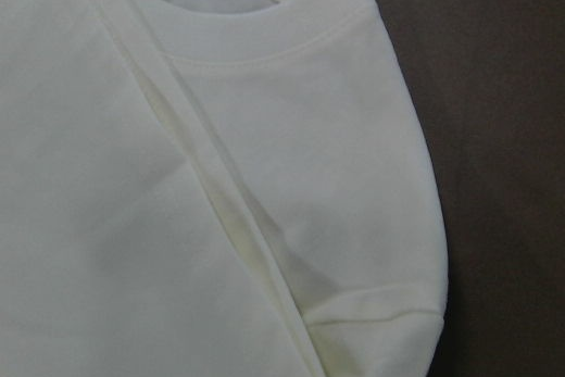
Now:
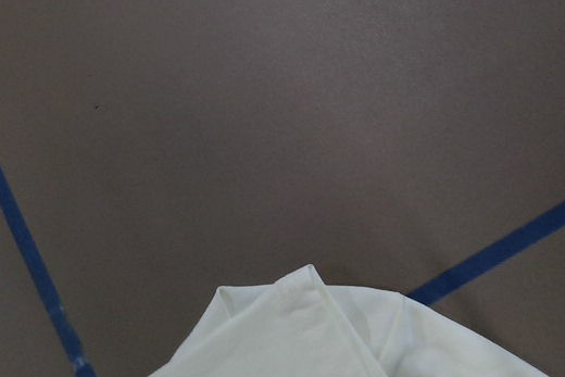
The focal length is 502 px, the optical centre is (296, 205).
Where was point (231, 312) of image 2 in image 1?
out of view
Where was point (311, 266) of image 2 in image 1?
out of view
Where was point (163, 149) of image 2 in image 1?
out of view
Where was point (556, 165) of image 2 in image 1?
out of view
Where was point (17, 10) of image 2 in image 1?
out of view
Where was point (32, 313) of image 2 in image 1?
out of view
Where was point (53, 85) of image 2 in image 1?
out of view
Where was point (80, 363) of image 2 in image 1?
out of view
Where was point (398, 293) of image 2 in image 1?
out of view
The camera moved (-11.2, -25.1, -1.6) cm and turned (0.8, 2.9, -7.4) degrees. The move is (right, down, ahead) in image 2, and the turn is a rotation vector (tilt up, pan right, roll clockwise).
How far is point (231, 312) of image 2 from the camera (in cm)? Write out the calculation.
Same point in image 1: out of view, so can't triangulate
Estimated depth ≈ 26.2 cm
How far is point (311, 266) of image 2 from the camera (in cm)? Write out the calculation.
Same point in image 1: out of view, so can't triangulate
Estimated depth ≈ 25.9 cm
